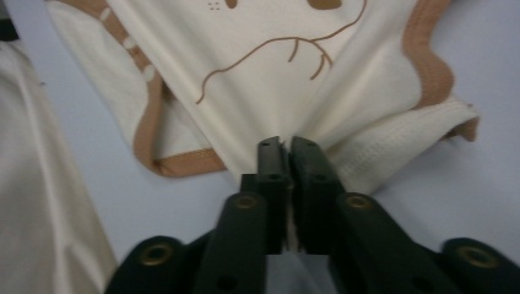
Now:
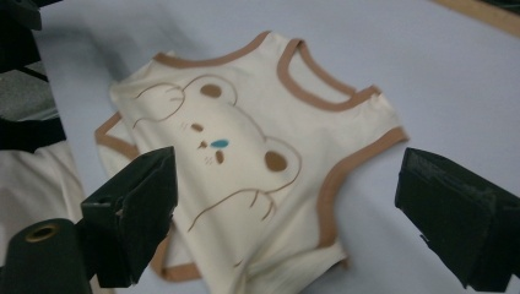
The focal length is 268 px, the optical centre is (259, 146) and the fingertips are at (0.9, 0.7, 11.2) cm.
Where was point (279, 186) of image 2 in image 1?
[333, 31]
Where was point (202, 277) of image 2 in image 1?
[223, 166]
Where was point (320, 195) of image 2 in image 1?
[407, 33]
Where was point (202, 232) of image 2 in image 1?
[219, 103]
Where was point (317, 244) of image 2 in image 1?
[417, 100]
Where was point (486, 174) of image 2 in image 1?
out of view
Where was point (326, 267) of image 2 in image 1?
[443, 131]
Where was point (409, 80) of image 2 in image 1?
out of view
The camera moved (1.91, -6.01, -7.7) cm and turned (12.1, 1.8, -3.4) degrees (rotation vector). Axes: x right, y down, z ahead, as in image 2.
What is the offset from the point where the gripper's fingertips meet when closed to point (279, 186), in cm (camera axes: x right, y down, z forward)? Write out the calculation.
Match in image 1: (333, 31)
Lens distortion: small
Corrected for the turn = (333, 31) rotated by (-12.1, -1.8, 3.4) degrees = (324, 98)
Parallax in y = 98 - 186 = -88 px
Pixels from centre = 98 - 146 = -48 px
Depth = (focal length × move down - pixels from centre × move ahead) / parallax = (268 × (-6.01) - (-48) × (-7.7)) / (-88) = (-1610.68 - 369.6) / (-88) = -1980.28 / (-88) = 22.5 cm
Right of the camera = (x - centre x) × depth / focal length = (279 - 259) × 22.5 / 268 = 1.7 cm
Down from the camera = (y - centre y) × depth / focal length = (186 - 146) × 22.5 / 268 = 3.4 cm
Offset = (right, down, depth) - fingertips = (1.7, 3.4, 22.5) - (0.9, 0.7, 11.2) = (0.8, 2.7, 11.3) cm
Between the fingers? no
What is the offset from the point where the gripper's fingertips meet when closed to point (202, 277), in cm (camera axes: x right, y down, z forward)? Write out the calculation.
Match in image 1: (223, 166)
Lens distortion: small
Corrected for the turn = (223, 166) rotated by (-12.1, -1.8, 3.4) degrees = (210, 222)
Parallax in y = 222 - 277 = -55 px
Pixels from centre = 222 - 146 = 76 px
Depth = (focal length × move down - pixels from centre × move ahead) / parallax = (268 × (-6.01) - 76 × (-7.7)) / (-55) = (-1610.68 - (-585.2)) / (-55) = -1025.48 / (-55) = 18.6 cm
Right of the camera = (x - centre x) × depth / focal length = (202 - 259) × 18.6 / 268 = -4.0 cm
Down from the camera = (y - centre y) × depth / focal length = (277 - 146) × 18.6 / 268 = 9.1 cm
Offset = (right, down, depth) - fingertips = (-4.0, 9.1, 18.6) - (0.9, 0.7, 11.2) = (-4.9, 8.4, 7.4) cm
Between the fingers? no
